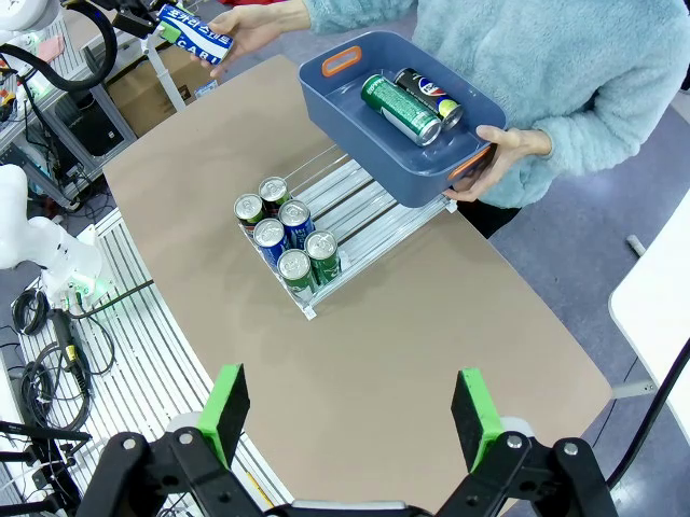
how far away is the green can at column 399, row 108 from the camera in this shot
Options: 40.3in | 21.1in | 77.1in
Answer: 21.1in
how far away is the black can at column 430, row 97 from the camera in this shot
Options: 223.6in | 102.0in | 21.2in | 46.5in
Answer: 21.2in
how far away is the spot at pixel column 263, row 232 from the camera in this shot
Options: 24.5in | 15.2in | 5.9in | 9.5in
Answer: 24.5in
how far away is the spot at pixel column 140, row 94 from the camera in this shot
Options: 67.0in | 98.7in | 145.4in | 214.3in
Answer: 67.0in
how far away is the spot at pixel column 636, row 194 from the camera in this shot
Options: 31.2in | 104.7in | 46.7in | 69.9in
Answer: 69.9in
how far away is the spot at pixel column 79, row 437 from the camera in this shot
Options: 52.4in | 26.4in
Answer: 26.4in
